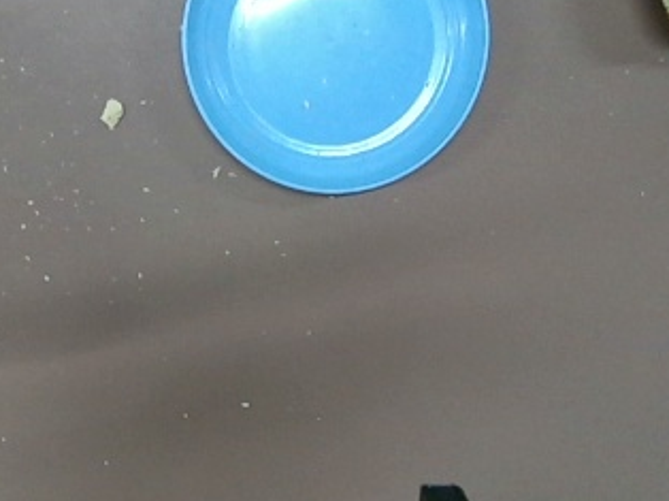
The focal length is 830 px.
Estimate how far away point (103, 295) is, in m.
0.577
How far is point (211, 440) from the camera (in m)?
0.592
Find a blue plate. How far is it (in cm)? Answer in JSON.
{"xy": [335, 33], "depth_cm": 54.4}
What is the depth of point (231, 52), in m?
0.543
